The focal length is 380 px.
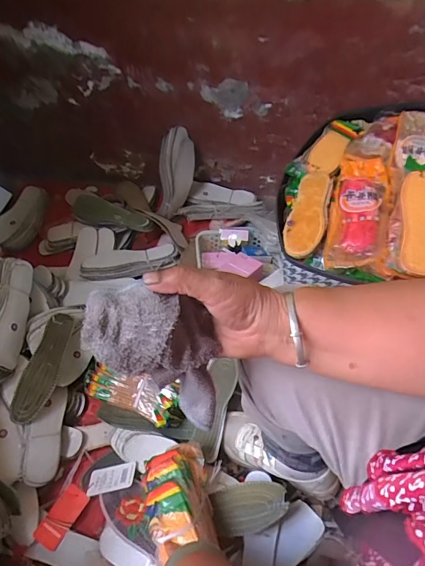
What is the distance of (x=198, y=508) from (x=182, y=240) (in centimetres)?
60.4

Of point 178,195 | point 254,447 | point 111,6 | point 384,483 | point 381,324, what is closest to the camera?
point 384,483

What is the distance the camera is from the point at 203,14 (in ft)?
2.738

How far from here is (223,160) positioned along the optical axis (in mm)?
1107

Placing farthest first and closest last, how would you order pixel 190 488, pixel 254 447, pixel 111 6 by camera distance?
pixel 111 6, pixel 254 447, pixel 190 488

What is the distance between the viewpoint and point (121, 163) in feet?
3.860

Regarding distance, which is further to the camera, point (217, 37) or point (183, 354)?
point (217, 37)

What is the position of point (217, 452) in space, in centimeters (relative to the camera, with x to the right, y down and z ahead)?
(0.9, 30.8, 69.7)

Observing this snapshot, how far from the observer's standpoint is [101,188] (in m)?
1.215

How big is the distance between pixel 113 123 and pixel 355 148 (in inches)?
26.60

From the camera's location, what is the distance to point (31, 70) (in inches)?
38.97

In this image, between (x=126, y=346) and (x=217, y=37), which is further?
(x=217, y=37)

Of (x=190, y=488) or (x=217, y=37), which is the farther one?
(x=217, y=37)

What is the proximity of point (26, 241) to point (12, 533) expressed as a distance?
71.2cm

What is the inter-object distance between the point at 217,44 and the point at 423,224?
2.048 ft

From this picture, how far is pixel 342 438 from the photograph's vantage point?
363 mm

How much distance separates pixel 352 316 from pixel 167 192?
851 millimetres

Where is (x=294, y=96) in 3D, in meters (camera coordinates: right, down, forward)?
(0.203, -0.459, 0.949)

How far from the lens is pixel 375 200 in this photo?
0.629 meters

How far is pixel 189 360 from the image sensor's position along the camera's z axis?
11.81 inches

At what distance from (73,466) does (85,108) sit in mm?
892

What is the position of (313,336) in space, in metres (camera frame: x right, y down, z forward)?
(0.079, 0.042, 0.301)

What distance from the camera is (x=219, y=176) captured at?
45.18 inches
